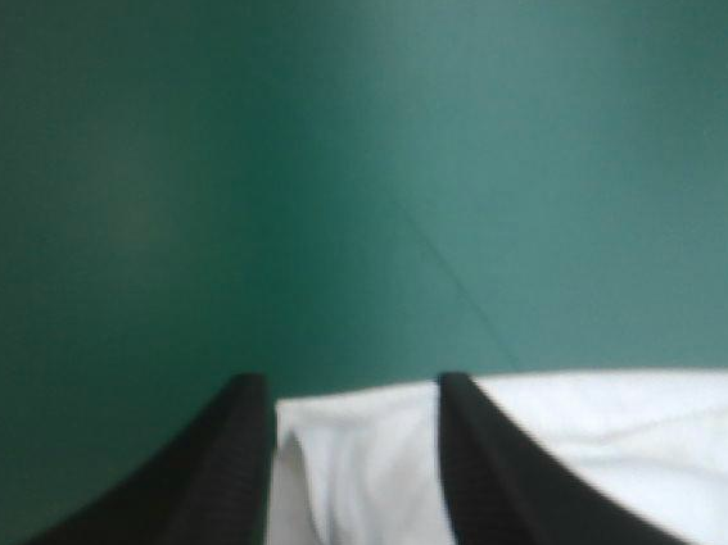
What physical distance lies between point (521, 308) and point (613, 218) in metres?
0.044

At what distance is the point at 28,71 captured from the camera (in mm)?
246

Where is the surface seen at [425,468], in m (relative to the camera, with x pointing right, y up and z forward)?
(0.019, -0.059, 0.195)

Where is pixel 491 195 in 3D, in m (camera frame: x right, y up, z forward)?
(0.044, 0.027, 0.220)

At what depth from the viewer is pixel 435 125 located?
22.9 centimetres

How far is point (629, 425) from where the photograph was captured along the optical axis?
0.196m

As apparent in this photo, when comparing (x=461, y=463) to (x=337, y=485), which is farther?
(x=337, y=485)

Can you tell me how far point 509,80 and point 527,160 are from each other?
0.033 m

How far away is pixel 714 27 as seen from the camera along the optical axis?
0.233 metres

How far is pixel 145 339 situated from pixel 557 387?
134mm

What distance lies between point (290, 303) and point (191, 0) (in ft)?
0.436

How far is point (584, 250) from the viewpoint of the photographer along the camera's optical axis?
21.3 cm

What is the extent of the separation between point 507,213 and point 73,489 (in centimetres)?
16.6

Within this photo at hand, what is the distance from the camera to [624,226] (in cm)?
21.5

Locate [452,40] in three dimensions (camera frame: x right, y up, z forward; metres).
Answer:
(0.033, 0.088, 0.238)

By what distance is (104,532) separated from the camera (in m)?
0.069

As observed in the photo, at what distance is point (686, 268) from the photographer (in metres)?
0.210

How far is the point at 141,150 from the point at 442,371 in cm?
13.5

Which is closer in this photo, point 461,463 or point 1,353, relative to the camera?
point 461,463

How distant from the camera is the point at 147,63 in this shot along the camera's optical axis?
0.244 meters
